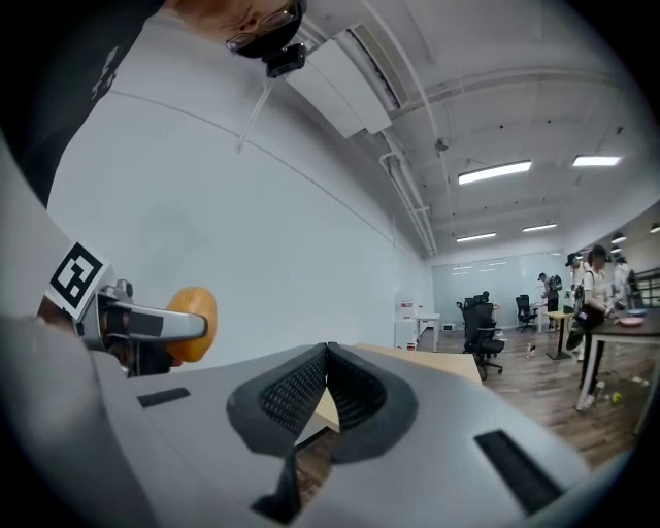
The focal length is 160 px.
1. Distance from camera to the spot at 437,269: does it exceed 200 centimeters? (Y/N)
Y.
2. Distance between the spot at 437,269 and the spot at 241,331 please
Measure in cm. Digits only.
526
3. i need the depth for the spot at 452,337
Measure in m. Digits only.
3.28
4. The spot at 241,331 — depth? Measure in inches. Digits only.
25
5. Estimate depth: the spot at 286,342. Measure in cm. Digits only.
82
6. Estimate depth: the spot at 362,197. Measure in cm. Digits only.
178
